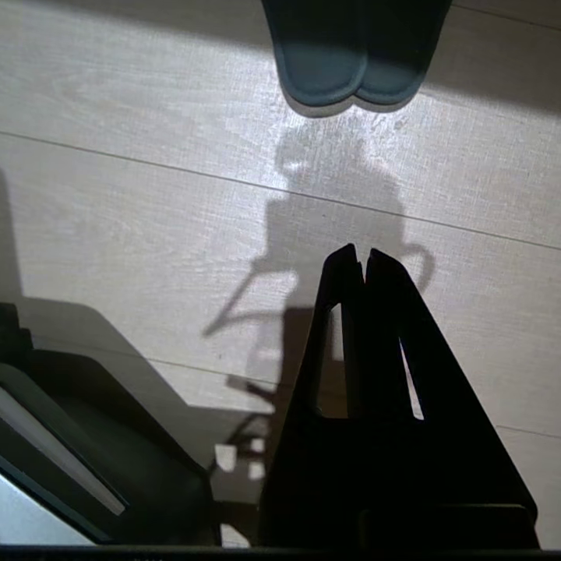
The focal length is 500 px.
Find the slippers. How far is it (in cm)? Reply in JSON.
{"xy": [355, 50], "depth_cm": 42.8}
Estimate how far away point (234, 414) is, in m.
0.533
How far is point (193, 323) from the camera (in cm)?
51.2
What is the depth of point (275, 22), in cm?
43.5
